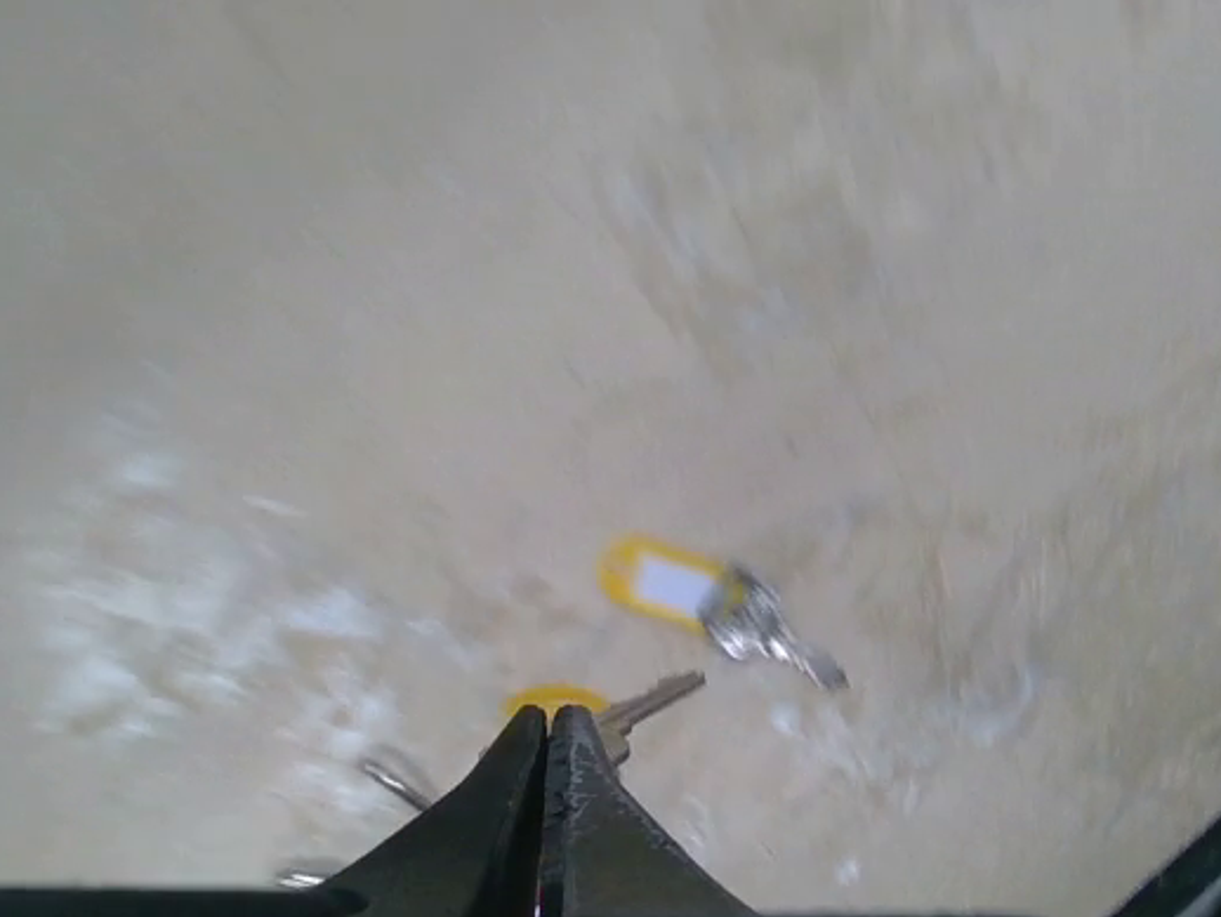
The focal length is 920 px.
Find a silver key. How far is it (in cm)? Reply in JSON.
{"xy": [746, 625], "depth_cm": 29.0}
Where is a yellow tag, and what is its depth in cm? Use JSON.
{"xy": [656, 578], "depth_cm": 28.7}
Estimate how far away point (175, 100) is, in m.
0.28
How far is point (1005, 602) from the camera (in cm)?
29.8
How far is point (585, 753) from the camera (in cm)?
11.8
